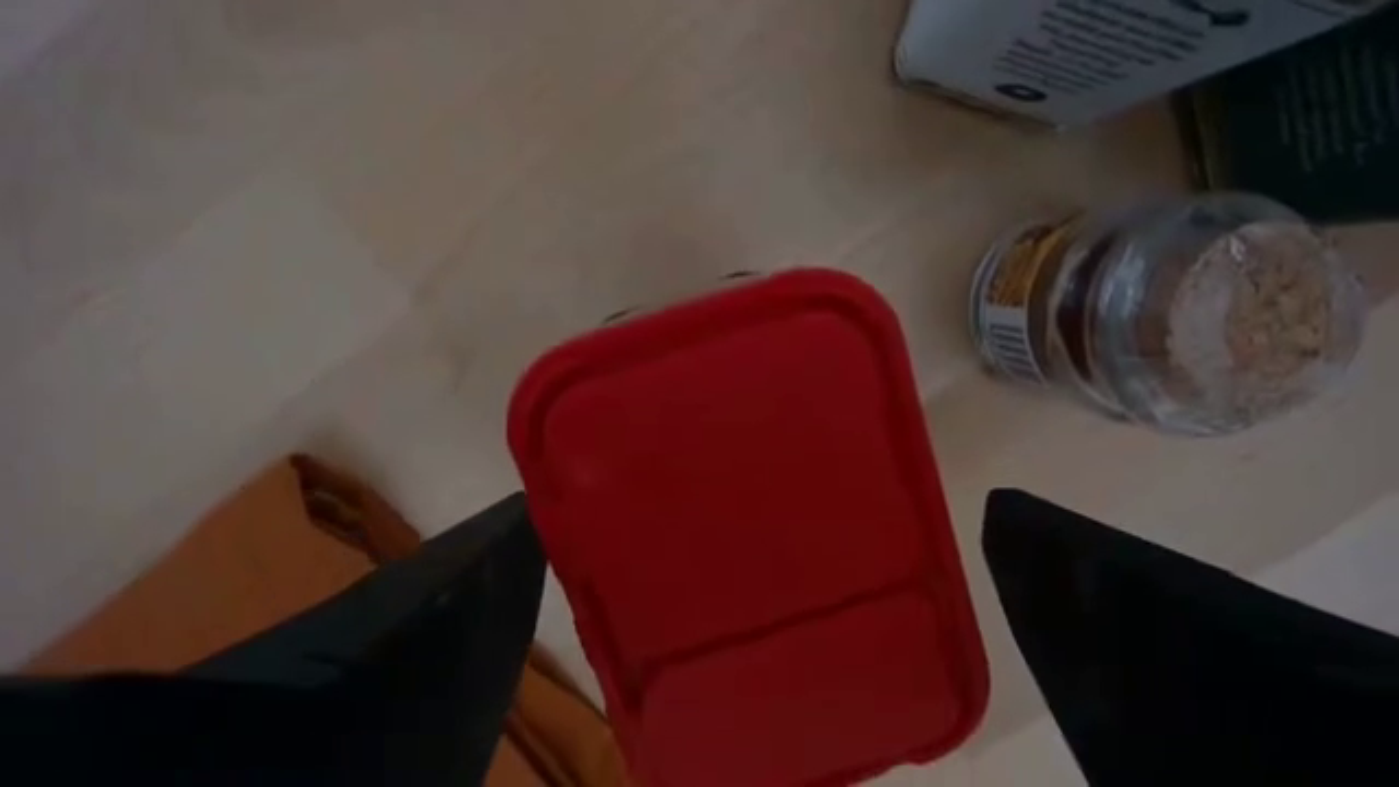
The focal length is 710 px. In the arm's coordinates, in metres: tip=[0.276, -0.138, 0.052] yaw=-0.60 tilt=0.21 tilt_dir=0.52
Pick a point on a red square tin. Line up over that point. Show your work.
Red square tin: at (746, 525)
Spot straight below the gripper: (769, 523)
Offset right in the picture ≈ -0.008 m
Offset up in the picture ≈ 0.009 m
Picture right, in the arm's axes = (cos(yaw), sin(yaw)) = (cos(-0.60), sin(-0.60)) = (0.825, -0.565)
Picture up, in the arm's axes = (-sin(yaw), cos(yaw)) = (0.565, 0.825)
Move = offset right * picture right + offset up * picture up = -0.008 * (0.825, -0.565) + 0.009 * (0.565, 0.825) = (-0.002, 0.012) m
Target = tip + move = (0.276, -0.138) + (-0.002, 0.012) = (0.274, -0.126) m
Distance to move = sqrt((-0.002)^2 + 0.012^2) = 0.012 m
Lined up before moving (within 0.02 m)? 0.012 < 0.02, so yes
